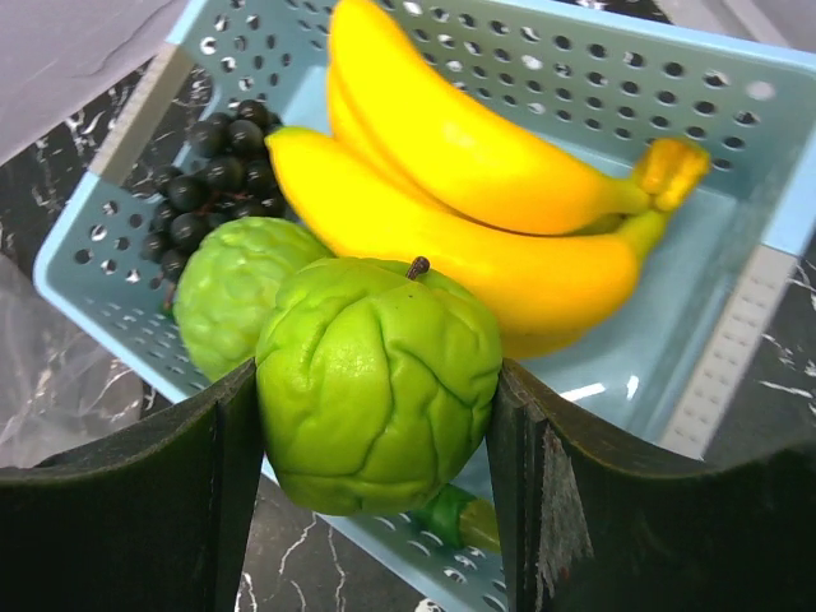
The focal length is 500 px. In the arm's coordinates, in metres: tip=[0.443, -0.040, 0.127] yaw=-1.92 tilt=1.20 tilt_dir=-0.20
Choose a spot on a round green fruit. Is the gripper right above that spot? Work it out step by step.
Round green fruit: at (384, 358)
Spot straight below the gripper: (381, 367)
Gap right in the image ≈ 0.015 m
Gap up in the image ≈ -0.005 m
Image right, in the arm's axes = (cos(yaw), sin(yaw)) = (cos(-1.92), sin(-1.92)) = (-0.342, -0.940)
Image up, in the arm's axes = (-sin(yaw), cos(yaw)) = (0.940, -0.342)
Move = gap right · image right + gap up · image up = 0.015 · (-0.342, -0.940) + (-0.005) · (0.940, -0.342) = (-0.010, -0.012) m
New position = tip + move = (0.443, -0.040) + (-0.010, -0.012) = (0.433, -0.052) m
Length of the move = √((-0.010)² + (-0.012)²) = 0.016 m
Lined up (within 0.02 m)? 0.016 < 0.02, so yes
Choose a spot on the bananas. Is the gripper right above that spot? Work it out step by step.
Bananas: at (472, 167)
Spot straight below the gripper: (381, 367)
Gap right in the image ≈ 0.029 m
Gap up in the image ≈ 0.065 m
Image right, in the arm's axes = (cos(yaw), sin(yaw)) = (cos(-1.92), sin(-1.92)) = (-0.342, -0.940)
Image up, in the arm's axes = (-sin(yaw), cos(yaw)) = (0.940, -0.342)
Move = gap right · image right + gap up · image up = 0.029 · (-0.342, -0.940) + 0.065 · (0.940, -0.342) = (0.051, -0.049) m
New position = tip + move = (0.443, -0.040) + (0.051, -0.049) = (0.494, -0.089) m
Length of the move = √(0.051² + (-0.049)²) = 0.071 m
Lined up (within 0.02 m)? 0.071 ≥ 0.02, so no
